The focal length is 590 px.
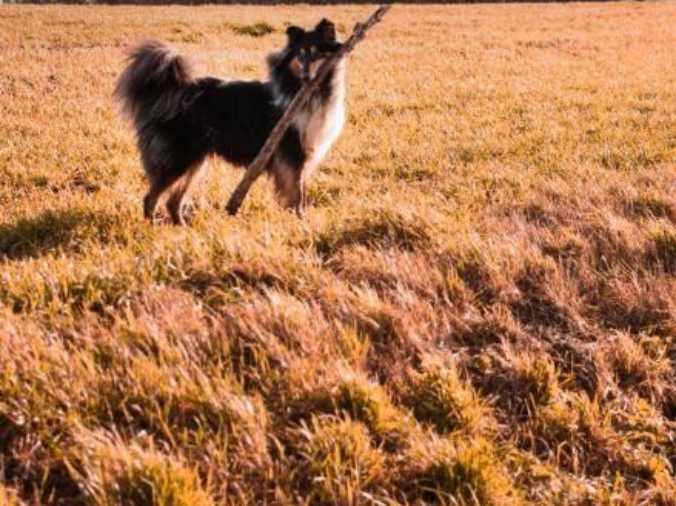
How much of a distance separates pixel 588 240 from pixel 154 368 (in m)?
3.10

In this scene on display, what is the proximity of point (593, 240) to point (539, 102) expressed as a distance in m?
8.29

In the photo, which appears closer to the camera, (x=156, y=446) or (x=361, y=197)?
(x=156, y=446)

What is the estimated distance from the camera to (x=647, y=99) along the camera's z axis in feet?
38.8

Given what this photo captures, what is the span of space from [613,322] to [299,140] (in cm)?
302

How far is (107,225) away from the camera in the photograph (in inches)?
187

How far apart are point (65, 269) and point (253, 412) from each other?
163 cm

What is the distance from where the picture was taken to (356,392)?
2477 millimetres

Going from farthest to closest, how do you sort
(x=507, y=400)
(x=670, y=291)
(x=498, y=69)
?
1. (x=498, y=69)
2. (x=670, y=291)
3. (x=507, y=400)

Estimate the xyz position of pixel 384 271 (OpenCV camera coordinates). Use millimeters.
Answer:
(274, 108, 3582)

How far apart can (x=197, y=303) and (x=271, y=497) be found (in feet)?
4.23

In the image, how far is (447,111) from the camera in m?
10.9

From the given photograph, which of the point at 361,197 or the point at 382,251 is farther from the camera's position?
the point at 361,197

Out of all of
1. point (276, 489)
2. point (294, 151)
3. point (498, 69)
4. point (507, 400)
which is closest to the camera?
point (276, 489)

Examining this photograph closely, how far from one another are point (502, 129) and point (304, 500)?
8.23 meters

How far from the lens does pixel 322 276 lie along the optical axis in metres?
3.45

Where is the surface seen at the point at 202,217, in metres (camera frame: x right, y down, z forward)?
(-1.18, -0.31, 5.11)

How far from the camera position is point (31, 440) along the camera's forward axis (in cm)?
210

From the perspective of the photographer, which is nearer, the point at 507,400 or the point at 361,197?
the point at 507,400

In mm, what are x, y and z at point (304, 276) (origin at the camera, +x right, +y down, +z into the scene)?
(-199, 133, 3472)

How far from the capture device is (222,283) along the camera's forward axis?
3.37 m

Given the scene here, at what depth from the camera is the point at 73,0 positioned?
218 ft

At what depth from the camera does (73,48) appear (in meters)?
17.5
